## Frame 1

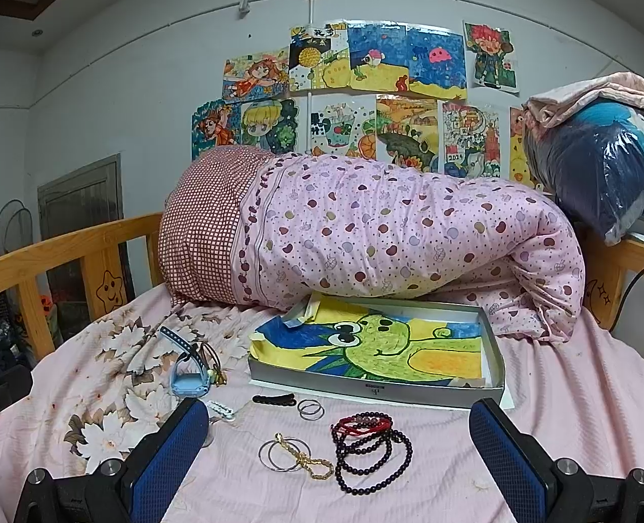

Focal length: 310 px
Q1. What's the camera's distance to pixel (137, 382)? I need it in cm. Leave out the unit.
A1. 38

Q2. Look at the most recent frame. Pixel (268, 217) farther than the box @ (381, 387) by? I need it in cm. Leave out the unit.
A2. 26

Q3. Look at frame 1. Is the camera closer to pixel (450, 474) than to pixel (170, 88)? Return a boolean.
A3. True

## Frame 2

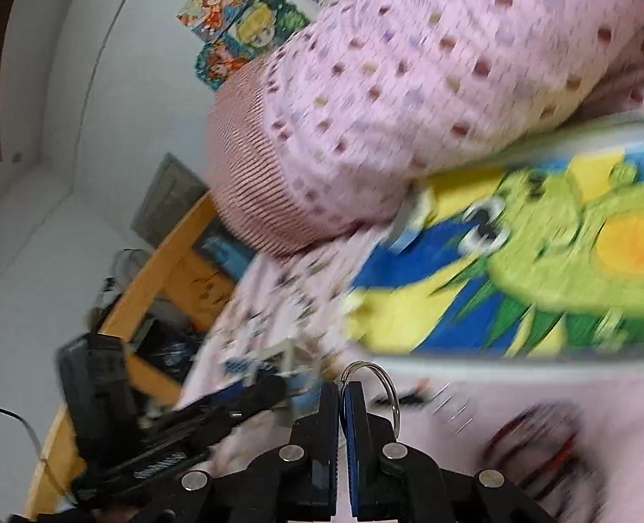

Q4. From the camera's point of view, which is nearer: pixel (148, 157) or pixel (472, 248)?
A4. pixel (472, 248)

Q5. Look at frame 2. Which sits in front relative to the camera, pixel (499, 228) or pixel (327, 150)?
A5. pixel (499, 228)

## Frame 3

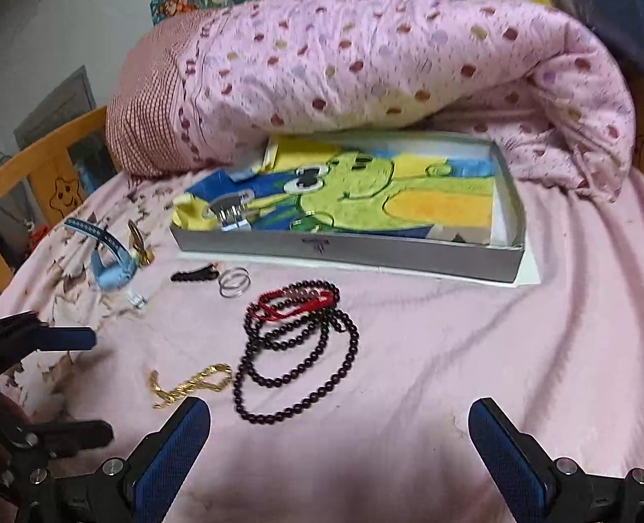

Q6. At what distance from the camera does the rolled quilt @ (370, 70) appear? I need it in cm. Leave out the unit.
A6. 33

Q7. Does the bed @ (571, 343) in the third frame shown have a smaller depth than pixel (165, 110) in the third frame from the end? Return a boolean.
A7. True

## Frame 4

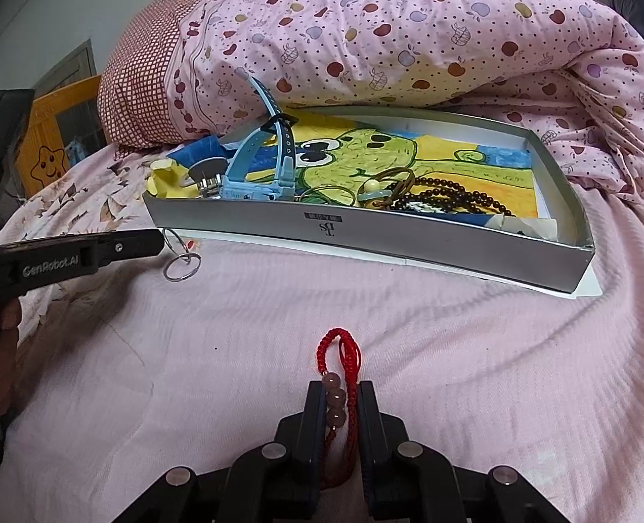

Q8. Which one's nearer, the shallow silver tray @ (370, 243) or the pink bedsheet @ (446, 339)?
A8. pink bedsheet

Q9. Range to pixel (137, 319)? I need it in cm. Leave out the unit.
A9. 17

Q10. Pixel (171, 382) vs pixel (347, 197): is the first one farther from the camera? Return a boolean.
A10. False

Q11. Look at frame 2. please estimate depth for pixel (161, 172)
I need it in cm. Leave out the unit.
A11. 151

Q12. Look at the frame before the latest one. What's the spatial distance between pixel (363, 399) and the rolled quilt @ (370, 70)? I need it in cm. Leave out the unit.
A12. 36

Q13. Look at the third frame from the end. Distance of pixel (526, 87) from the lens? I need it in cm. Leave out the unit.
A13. 20

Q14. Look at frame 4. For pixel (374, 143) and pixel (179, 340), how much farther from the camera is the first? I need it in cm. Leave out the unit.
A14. 19

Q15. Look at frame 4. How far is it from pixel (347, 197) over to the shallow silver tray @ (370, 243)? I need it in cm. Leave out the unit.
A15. 7

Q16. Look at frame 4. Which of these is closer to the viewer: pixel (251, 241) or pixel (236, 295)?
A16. pixel (236, 295)

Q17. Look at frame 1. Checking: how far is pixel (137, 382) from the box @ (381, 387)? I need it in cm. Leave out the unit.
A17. 35

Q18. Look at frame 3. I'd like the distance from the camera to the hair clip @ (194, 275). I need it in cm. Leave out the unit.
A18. 29

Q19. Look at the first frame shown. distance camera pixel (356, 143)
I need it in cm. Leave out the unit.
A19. 121

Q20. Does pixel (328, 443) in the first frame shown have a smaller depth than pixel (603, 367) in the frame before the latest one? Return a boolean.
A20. False

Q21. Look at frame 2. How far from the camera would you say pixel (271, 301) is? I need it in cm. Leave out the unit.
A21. 52

